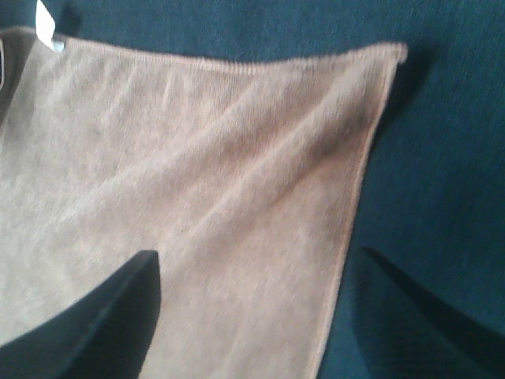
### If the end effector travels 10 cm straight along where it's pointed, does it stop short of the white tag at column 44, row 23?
yes

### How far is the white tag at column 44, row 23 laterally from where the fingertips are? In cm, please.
Maybe 15.2 cm left.

